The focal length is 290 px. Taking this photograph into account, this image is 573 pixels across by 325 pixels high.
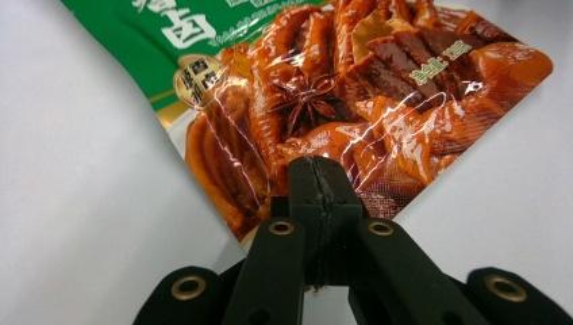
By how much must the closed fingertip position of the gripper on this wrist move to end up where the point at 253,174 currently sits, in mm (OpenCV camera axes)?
(-23, -2, 4)

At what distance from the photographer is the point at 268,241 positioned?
2.59 inches

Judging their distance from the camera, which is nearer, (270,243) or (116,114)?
(270,243)

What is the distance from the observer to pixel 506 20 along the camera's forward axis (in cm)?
16.4

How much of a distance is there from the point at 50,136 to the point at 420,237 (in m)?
0.163

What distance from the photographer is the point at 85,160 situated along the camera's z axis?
0.125 meters

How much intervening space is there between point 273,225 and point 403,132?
7.8 centimetres

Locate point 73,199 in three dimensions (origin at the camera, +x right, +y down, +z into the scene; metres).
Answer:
(-0.086, 0.015, 0.118)

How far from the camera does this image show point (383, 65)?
0.443ft

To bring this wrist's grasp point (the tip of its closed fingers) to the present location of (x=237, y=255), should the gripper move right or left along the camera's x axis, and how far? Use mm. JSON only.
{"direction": "left", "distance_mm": 29}

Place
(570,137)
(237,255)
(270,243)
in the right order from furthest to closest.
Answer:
(570,137) → (237,255) → (270,243)

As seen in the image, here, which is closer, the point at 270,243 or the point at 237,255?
the point at 270,243

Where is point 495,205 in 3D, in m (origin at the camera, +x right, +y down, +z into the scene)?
(0.086, 0.018, 0.119)

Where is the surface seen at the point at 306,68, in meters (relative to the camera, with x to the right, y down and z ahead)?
(0.010, -0.043, 0.133)

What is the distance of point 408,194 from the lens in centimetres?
11.7

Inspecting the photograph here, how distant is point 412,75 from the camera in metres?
0.134

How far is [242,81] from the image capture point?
13.0cm

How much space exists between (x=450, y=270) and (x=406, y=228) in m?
0.021

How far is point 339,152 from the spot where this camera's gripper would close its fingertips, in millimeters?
16

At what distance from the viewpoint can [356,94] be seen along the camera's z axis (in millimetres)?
128

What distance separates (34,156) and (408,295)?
5.98 inches

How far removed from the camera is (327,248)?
7.7cm

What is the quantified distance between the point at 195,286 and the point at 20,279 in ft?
0.305

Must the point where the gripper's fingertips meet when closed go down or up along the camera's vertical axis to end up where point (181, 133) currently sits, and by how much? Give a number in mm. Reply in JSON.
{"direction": "up", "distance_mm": 19}

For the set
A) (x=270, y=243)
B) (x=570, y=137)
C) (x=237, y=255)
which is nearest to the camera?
(x=270, y=243)

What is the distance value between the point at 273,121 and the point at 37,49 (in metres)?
0.132

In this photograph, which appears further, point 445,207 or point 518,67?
point 518,67
